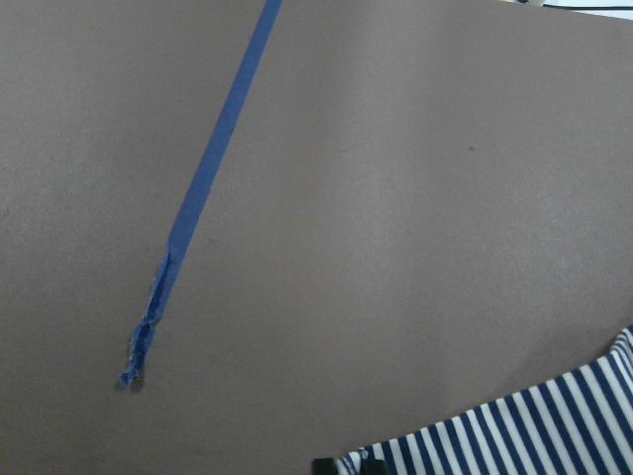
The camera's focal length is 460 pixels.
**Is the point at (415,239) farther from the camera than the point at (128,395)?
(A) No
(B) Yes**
(B)

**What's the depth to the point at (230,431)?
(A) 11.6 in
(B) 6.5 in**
(B)

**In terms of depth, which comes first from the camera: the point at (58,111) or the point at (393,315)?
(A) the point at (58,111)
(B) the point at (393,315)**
(B)

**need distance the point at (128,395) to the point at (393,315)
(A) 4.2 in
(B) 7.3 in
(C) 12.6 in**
(A)

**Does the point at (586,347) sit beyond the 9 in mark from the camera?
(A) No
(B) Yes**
(A)

